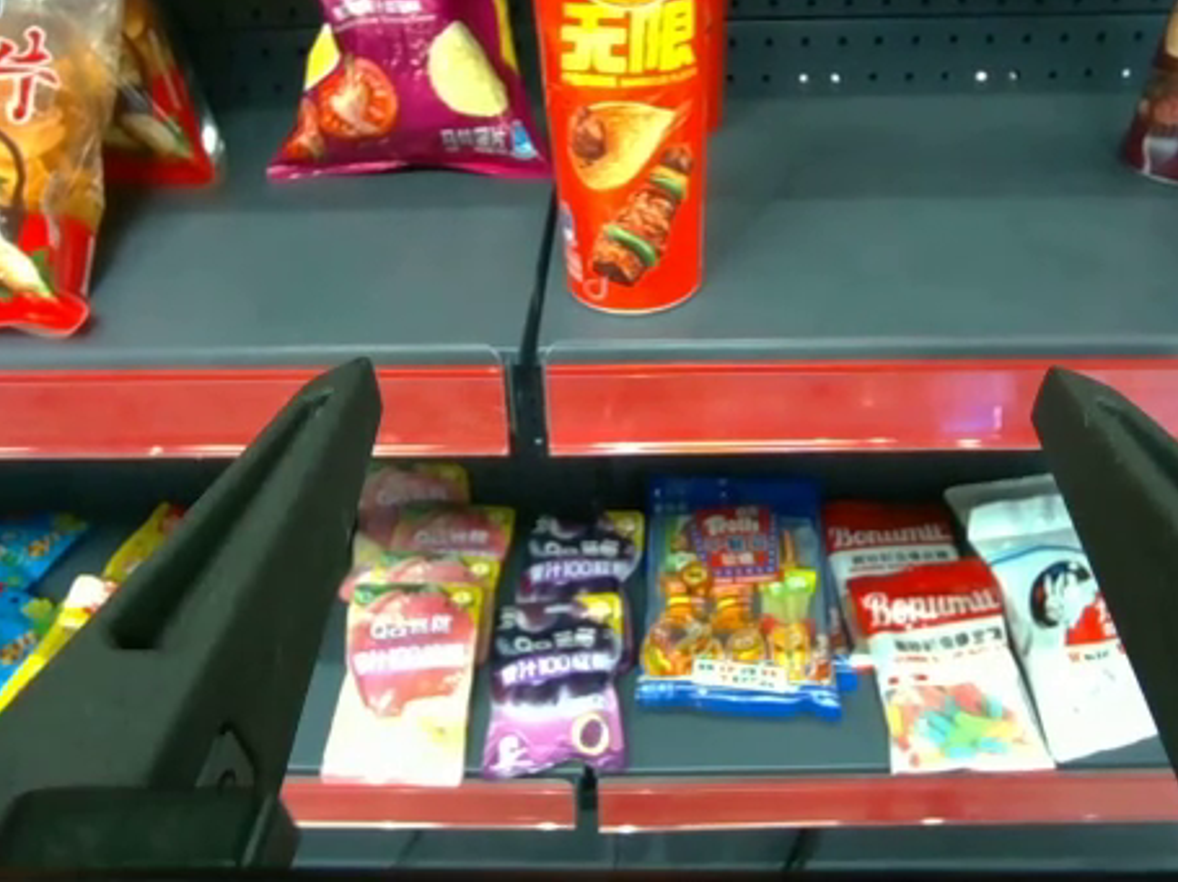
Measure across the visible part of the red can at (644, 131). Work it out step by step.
Physical size ~ 6.2 cm
Endpoints: (552, 131), (705, 131)
Size in the image = 705 - 552 = 153 px
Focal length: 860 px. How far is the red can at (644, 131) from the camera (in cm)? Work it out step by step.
Depth = focal length * physical size / size in the image = 860 * 6.2 / 153 = 34.8 cm
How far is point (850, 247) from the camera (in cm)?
43.8
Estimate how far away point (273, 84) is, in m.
0.580
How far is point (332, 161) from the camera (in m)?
0.503
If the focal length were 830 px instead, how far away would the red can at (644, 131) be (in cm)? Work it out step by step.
Depth = focal length * physical size / size in the image = 830 * 6.2 / 153 = 33.6 cm
